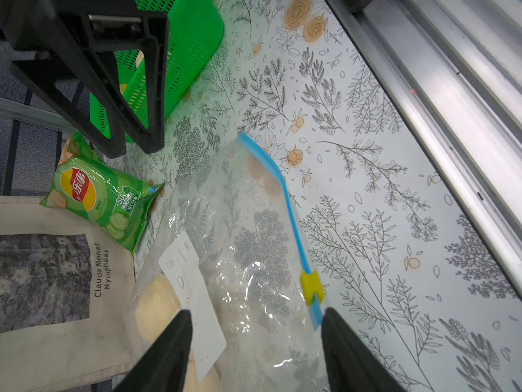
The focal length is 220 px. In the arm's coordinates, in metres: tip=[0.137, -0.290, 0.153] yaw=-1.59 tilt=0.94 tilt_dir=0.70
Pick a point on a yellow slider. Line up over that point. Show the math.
Yellow slider: pixel (312, 286)
Where the gripper would land: (358, 276)
Error right in the image ~ -0.045 m
Error up in the image ~ -0.014 m
Image right, in the arm's axes = (cos(yaw), sin(yaw)) = (cos(-1.59), sin(-1.59)) = (-0.019, -1.000)
Image up, in the arm's axes = (-sin(yaw), cos(yaw)) = (1.000, -0.019)
Move = error right * image right + error up * image up = -0.045 * (-0.019, -1.000) + (-0.014) * (1.000, -0.019) = (-0.013, 0.045) m
Goal = tip + move = (0.137, -0.290) + (-0.013, 0.045) = (0.124, -0.245) m
Distance to move = sqrt((-0.013)**2 + 0.045**2) = 0.047 m
Already lined up (within 0.02 m)? 0.047 >= 0.02, so no
